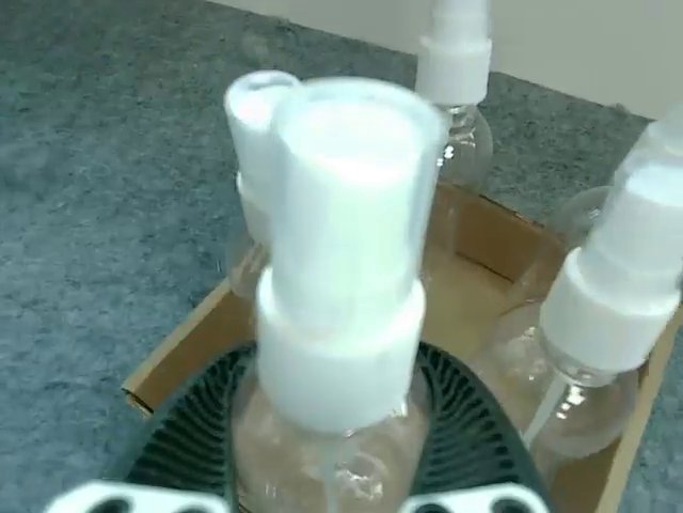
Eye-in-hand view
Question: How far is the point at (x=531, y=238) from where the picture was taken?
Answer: 0.210 metres

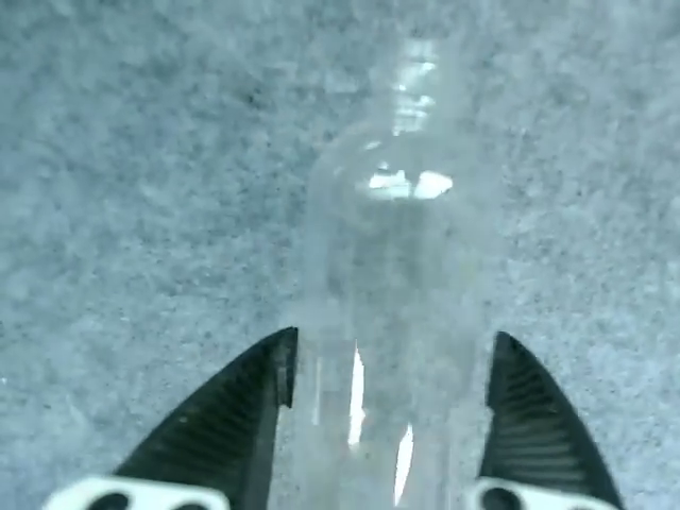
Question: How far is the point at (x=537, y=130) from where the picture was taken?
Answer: 0.128 metres

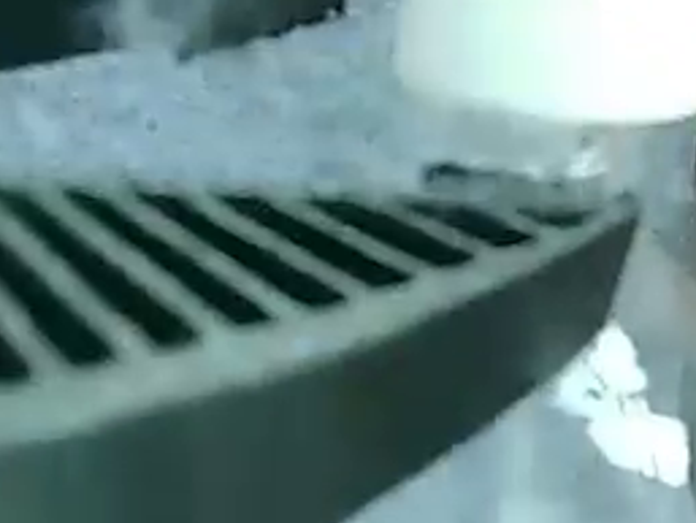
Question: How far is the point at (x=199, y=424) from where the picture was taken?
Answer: 0.064 metres

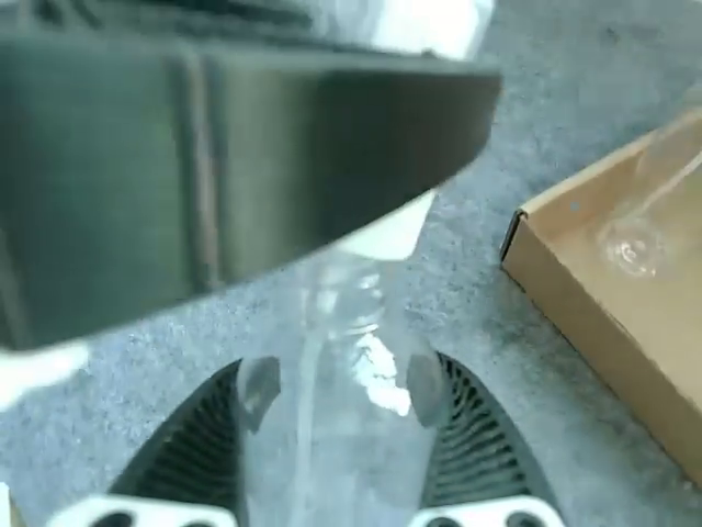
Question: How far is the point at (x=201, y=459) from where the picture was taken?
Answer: 0.083 metres

